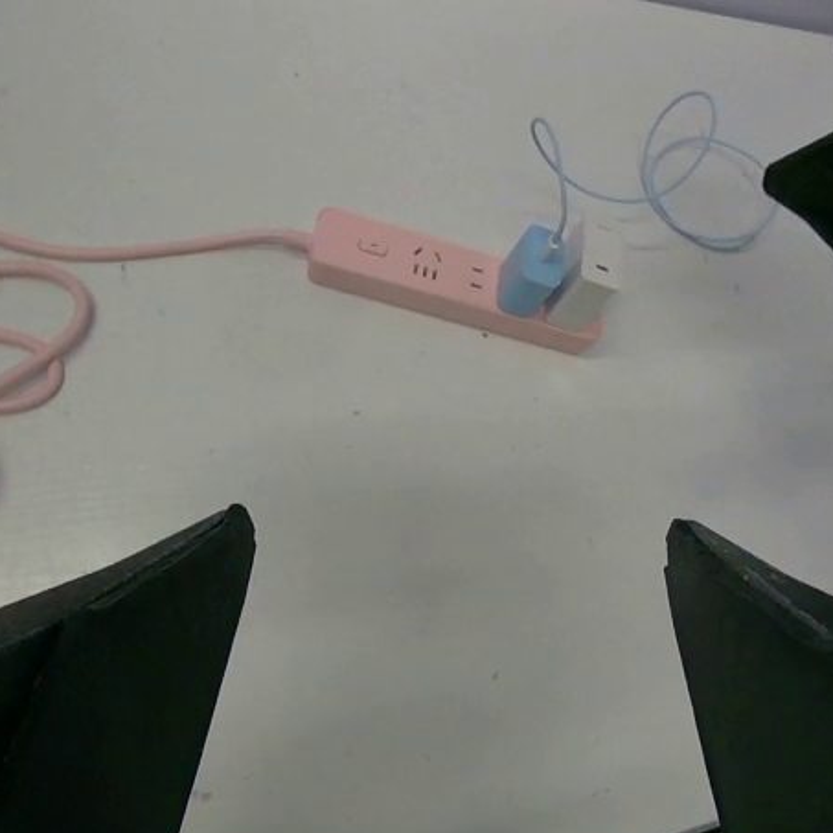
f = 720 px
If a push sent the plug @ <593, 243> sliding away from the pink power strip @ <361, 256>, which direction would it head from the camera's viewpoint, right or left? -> right
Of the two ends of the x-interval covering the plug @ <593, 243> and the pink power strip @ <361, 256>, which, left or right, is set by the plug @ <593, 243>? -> right
